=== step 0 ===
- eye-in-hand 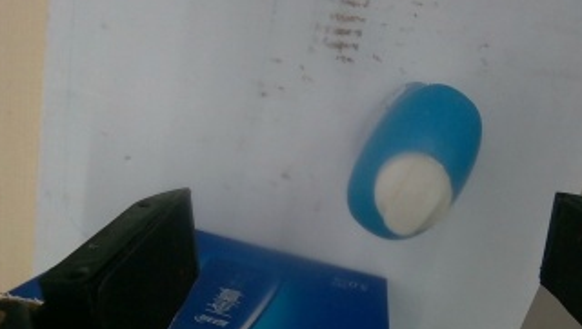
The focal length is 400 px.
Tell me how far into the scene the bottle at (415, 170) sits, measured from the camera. The camera's distance to the bottle at (415, 170) comes out to 0.158 m.
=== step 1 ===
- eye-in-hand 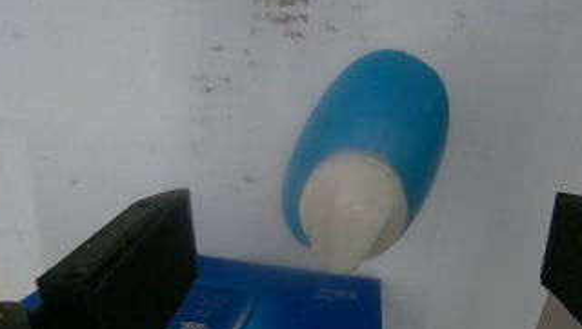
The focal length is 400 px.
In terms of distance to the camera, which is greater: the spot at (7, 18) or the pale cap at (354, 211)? When the spot at (7, 18) and the pale cap at (354, 211) are compared by camera distance, the farther is the spot at (7, 18).
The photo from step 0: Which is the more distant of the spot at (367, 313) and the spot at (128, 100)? Between the spot at (128, 100) and the spot at (367, 313), the one that lies farther from the camera is the spot at (128, 100).
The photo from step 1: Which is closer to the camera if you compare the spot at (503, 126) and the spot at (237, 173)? Of the spot at (237, 173) and the spot at (503, 126), the one nearer the lens is the spot at (503, 126).
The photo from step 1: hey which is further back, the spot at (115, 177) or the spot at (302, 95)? Of the two, the spot at (115, 177) and the spot at (302, 95), the farther is the spot at (115, 177).
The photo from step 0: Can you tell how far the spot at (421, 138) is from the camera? The depth of the spot at (421, 138) is 0.172 m.
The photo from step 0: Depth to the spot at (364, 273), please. By my estimate, the spot at (364, 273) is 0.368 m from the camera.
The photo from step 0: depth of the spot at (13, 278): Seen from the camera, the spot at (13, 278) lies at a depth of 0.477 m.
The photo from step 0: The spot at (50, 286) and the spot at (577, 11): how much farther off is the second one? Relative to the spot at (50, 286), the spot at (577, 11) is further back by 0.236 m.
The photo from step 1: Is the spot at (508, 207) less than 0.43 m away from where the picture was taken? yep
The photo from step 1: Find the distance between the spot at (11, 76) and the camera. From the lens, the spot at (11, 76) is about 0.337 m away.
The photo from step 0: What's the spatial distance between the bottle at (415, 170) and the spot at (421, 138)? As the crow flies, the bottle at (415, 170) to the spot at (421, 138) is 0.021 m.
